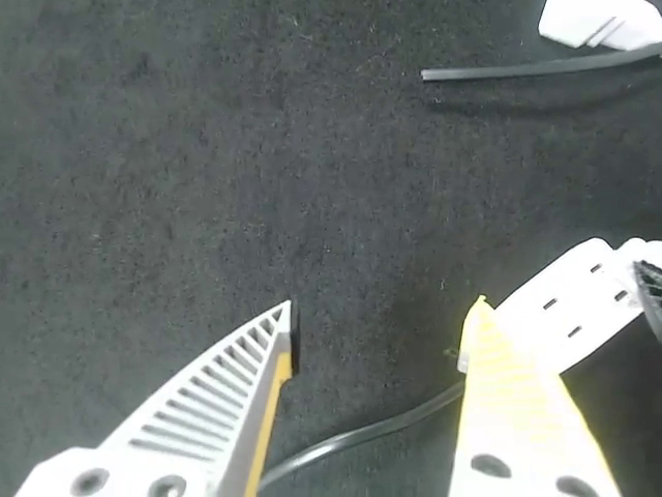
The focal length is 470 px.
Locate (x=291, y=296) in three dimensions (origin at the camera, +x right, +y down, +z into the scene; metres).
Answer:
(-0.012, 0.022, 0.188)

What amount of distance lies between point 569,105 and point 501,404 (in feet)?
0.508

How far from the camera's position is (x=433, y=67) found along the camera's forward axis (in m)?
0.203

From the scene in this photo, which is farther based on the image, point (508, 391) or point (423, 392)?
point (423, 392)

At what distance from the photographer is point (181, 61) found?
0.213 metres

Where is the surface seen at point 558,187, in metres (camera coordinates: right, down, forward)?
(0.095, -0.022, 0.189)

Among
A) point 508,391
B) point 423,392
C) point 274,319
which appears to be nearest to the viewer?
point 508,391

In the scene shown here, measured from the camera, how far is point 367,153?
0.648ft

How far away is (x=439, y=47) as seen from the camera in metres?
0.205

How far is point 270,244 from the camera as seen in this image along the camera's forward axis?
0.193 m

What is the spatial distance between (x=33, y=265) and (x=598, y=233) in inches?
9.08

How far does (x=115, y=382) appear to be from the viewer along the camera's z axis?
187mm

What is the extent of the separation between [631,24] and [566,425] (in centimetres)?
17.6

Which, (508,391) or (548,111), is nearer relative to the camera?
(508,391)

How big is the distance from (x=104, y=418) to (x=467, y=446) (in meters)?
0.156

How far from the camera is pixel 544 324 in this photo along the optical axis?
16.2cm

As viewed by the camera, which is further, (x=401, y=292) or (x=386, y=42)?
(x=386, y=42)

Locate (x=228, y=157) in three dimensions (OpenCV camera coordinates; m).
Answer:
(-0.039, -0.036, 0.202)

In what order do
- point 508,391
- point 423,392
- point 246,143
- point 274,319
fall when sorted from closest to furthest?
point 508,391 < point 274,319 < point 423,392 < point 246,143

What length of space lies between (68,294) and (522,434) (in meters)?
0.181

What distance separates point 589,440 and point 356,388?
4.23 inches

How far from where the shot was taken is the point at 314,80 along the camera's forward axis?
20.6 cm

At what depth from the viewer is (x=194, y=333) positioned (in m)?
0.188
